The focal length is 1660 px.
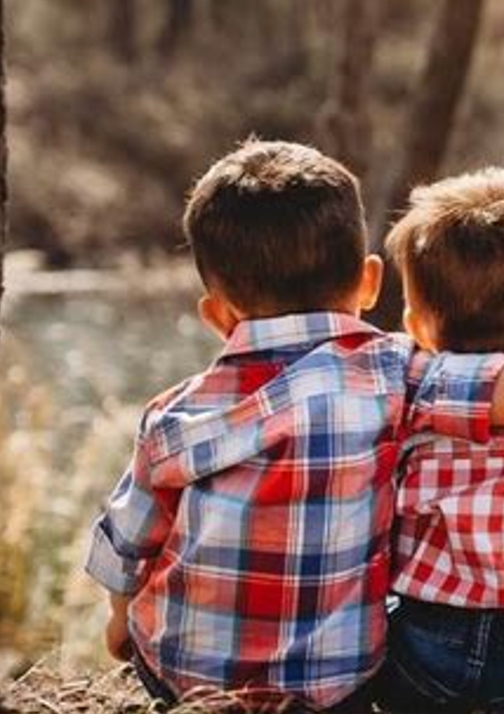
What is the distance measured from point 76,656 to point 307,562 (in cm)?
281

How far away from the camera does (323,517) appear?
9.84ft

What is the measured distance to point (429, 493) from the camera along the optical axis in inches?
122

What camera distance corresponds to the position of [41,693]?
3232 millimetres

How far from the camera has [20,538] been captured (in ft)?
19.0

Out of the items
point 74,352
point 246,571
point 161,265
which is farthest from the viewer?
point 161,265

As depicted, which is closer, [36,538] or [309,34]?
[36,538]

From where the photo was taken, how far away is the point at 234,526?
2986 mm

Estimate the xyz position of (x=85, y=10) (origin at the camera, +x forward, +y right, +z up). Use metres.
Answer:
(25.85, -2.52, 5.26)

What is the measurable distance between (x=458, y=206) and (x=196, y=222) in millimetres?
485

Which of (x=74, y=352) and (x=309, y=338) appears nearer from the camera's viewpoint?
(x=309, y=338)

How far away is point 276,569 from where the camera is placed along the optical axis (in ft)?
9.79

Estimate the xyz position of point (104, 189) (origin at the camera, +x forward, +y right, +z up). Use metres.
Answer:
(17.81, -1.55, 1.76)

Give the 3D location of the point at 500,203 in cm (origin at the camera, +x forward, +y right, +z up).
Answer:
(307, 46, 28)

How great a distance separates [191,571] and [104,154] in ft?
53.5

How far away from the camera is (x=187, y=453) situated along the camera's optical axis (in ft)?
9.87

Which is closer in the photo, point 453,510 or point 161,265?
point 453,510

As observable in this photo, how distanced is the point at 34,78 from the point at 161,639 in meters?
18.5

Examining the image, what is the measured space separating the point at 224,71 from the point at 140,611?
18923 mm

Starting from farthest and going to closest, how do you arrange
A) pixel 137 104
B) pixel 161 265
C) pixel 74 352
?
1. pixel 137 104
2. pixel 161 265
3. pixel 74 352

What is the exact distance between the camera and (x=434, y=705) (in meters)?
3.15

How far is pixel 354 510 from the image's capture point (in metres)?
3.03

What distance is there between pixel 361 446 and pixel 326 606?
0.30m
